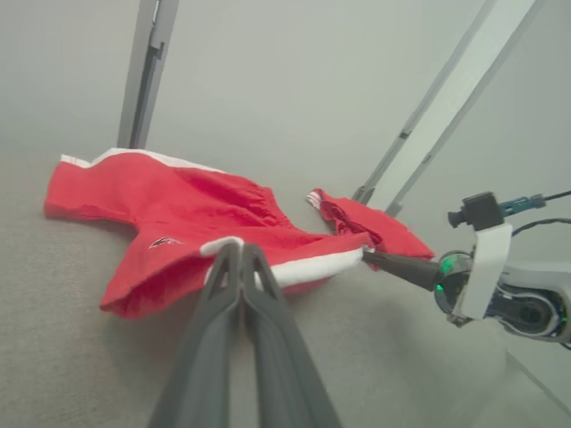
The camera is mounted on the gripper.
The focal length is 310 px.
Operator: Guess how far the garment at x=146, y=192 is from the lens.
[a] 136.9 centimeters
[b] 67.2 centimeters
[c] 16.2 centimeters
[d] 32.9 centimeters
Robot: [d]
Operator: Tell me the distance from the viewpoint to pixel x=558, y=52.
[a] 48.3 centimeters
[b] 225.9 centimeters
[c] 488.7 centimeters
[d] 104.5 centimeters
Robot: [d]
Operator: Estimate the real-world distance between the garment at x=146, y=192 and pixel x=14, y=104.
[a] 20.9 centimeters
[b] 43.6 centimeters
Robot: [b]
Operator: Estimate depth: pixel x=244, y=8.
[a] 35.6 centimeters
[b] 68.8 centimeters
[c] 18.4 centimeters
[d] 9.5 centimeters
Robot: [b]
